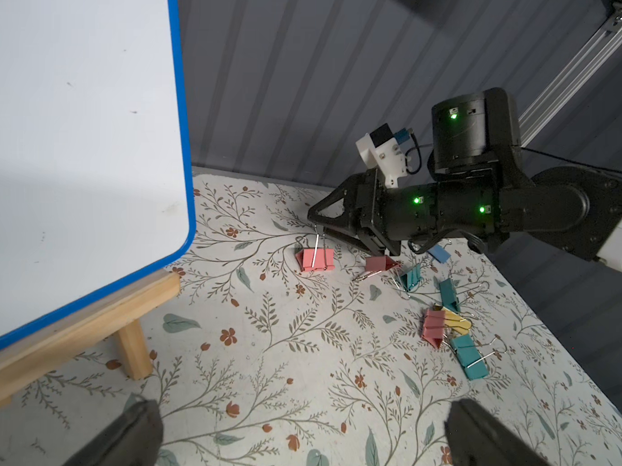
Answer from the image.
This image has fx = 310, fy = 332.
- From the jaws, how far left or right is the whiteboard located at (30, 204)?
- The off-center distance of the whiteboard located at (30, 204) from the gripper centerline is 4.7 inches left.
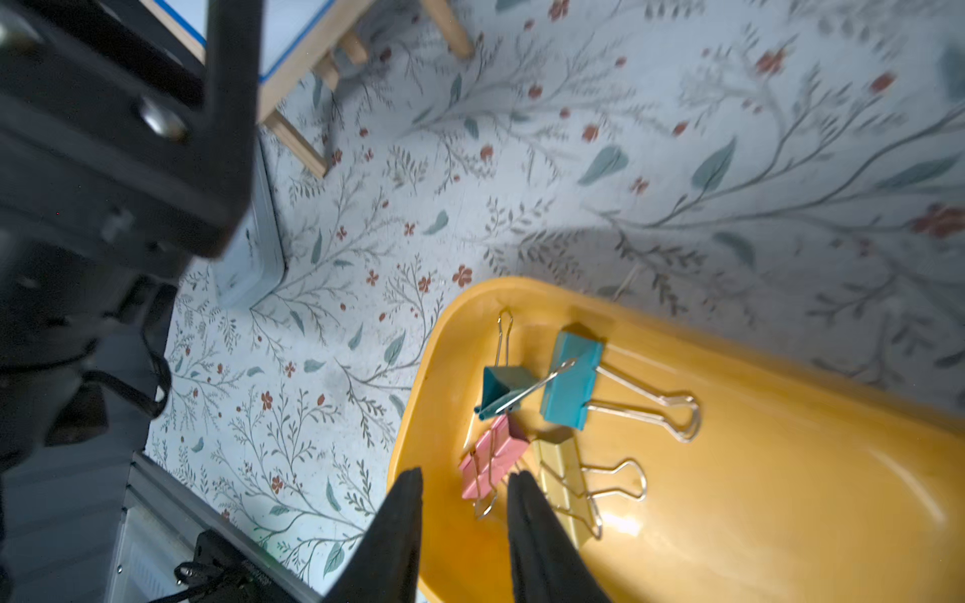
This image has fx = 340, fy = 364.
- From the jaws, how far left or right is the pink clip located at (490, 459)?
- The off-center distance of the pink clip located at (490, 459) from the gripper centerline is 0.5 inches right.
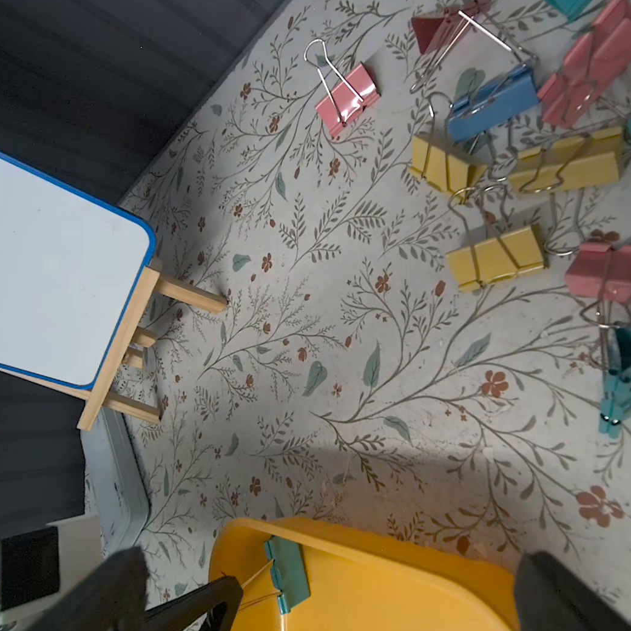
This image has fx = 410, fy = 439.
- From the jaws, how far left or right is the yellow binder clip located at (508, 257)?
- The off-center distance of the yellow binder clip located at (508, 257) from the gripper centerline is 3.8 inches right.
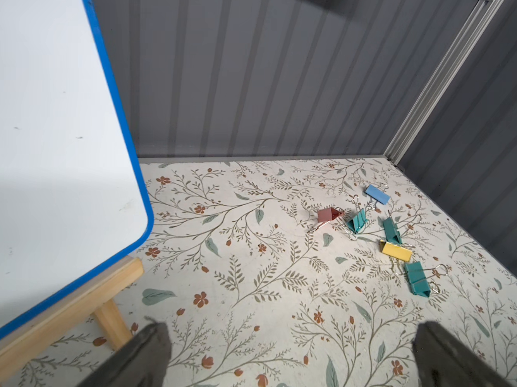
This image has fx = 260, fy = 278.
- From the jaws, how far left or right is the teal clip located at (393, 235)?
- The off-center distance of the teal clip located at (393, 235) from the gripper centerline is 7.5 inches right.
